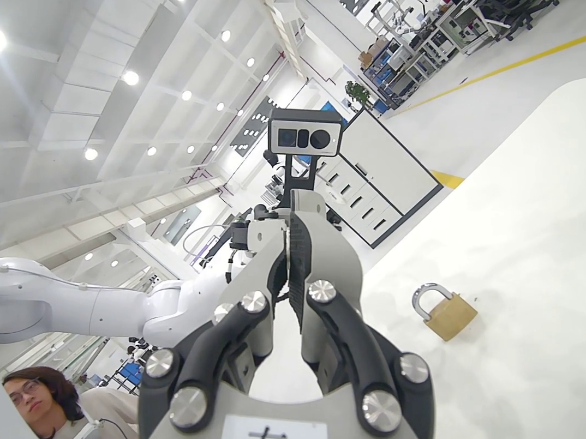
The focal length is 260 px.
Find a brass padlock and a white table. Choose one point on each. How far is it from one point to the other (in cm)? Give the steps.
Brass padlock: pixel (444, 308), depth ≈ 26.3 cm
White table: pixel (523, 218), depth ≈ 28.6 cm
Gap across the image ≈ 14.6 cm
Depth gap = 28.6 − 26.3 = 2.3 cm
Total distance = √(gap across the image² + depth gap²) = √(14.6² + 2.3²) = 14.8 cm
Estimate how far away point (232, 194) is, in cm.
614.4
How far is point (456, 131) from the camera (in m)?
2.725
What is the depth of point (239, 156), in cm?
658.5
